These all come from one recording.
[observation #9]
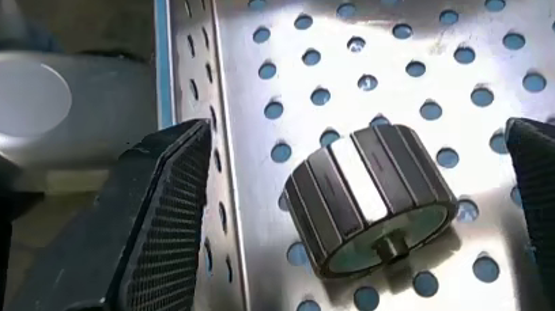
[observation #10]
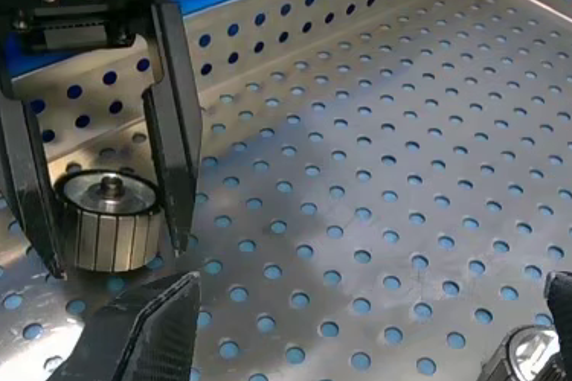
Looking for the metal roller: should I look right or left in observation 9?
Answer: right
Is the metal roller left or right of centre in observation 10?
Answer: left
